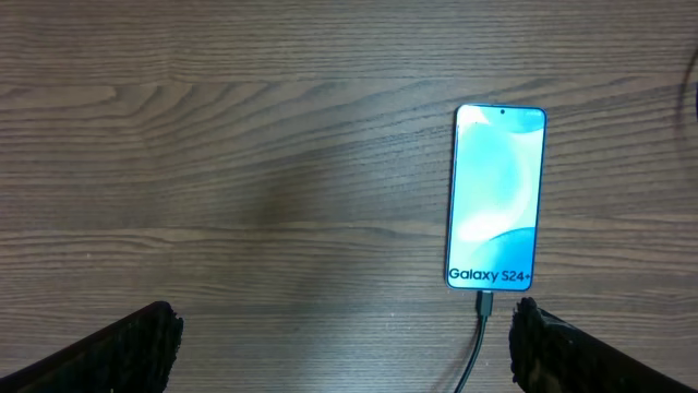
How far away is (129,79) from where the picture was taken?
0.298m

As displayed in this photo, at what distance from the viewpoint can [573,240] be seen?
312mm

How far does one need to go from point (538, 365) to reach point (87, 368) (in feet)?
0.319

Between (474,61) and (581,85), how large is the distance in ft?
0.312

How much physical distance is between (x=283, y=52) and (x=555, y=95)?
23.5cm

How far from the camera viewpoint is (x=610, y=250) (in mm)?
313

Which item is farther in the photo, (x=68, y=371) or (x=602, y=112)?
(x=602, y=112)

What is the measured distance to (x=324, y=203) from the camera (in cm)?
30.7

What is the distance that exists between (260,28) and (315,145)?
0.353 ft

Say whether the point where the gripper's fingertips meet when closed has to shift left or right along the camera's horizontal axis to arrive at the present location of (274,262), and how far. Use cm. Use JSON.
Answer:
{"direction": "left", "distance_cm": 6.6}

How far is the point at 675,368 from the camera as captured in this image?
0.322m

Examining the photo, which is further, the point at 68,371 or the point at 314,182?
the point at 314,182

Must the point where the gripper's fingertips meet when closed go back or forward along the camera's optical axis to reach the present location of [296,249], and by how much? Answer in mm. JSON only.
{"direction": "forward", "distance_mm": 215}

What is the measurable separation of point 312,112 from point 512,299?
0.791 feet

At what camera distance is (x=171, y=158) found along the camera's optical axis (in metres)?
0.303

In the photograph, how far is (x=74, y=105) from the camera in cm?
29.9

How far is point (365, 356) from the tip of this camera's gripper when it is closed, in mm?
250

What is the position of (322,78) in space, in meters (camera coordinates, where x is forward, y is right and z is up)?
(0.299, -0.023, 0.100)

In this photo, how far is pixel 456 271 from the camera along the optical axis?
305mm

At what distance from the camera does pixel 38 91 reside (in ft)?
0.978

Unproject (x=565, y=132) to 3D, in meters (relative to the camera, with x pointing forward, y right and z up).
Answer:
(0.304, 0.186, 0.056)

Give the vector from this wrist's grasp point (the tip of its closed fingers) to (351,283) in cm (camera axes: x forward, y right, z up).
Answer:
(21.8, 0.2, -4.2)

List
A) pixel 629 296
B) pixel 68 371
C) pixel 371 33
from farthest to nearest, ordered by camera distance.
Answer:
1. pixel 629 296
2. pixel 371 33
3. pixel 68 371

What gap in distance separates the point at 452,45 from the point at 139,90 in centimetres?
26.8

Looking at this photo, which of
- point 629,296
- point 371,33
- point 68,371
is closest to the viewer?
point 68,371

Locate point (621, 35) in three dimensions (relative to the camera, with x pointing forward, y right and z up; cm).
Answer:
(29.8, 23.0, 13.7)
